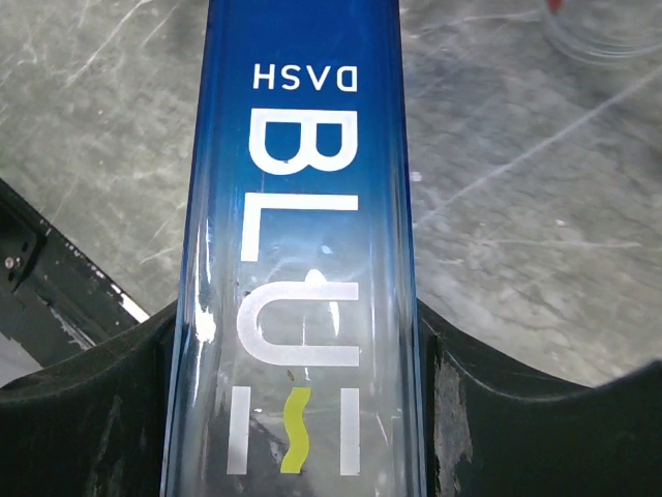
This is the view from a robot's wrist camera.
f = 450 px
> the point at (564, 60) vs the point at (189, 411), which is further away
The point at (564, 60).
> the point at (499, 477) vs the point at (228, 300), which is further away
The point at (228, 300).
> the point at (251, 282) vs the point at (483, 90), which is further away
The point at (483, 90).
